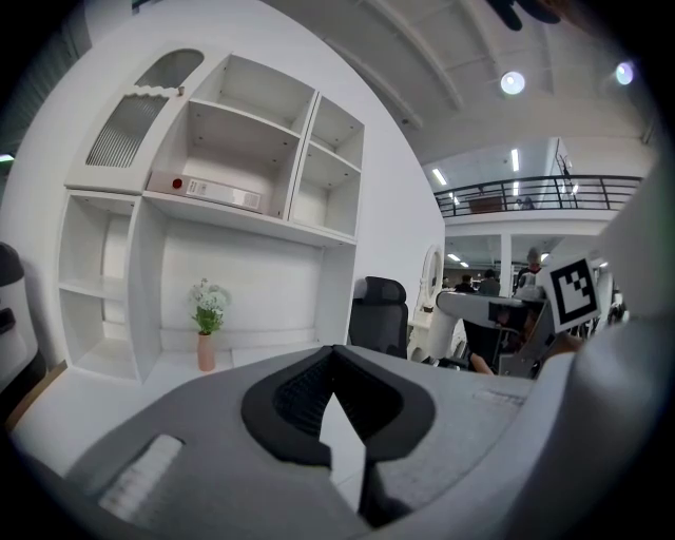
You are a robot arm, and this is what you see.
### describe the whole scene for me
A white desk with a built-in shelf unit stands against a white wall, with a flat box on a shelf and a pink vase of flowers below. A black office chair and an oval mirror are to the right, near another robot arm or gripper with a black-and-white marker. Behind that is a large indoor space with people, a railed upper level and ceiling lights.

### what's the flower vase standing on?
a white desktop

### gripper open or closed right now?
The black jaw tips look closed or nearly closed at the far end.

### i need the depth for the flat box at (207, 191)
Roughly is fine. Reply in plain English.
The flat box at (207, 191) sits about 316 millimetres away.

